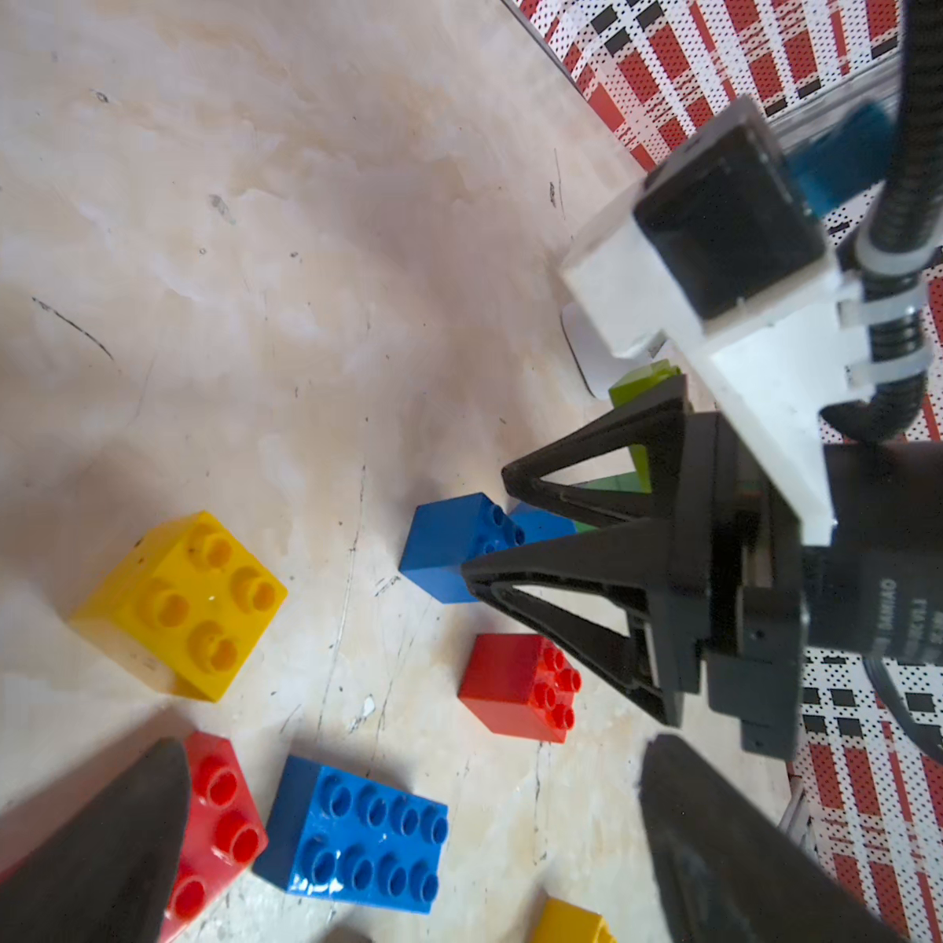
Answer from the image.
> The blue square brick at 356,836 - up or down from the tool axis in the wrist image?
Down
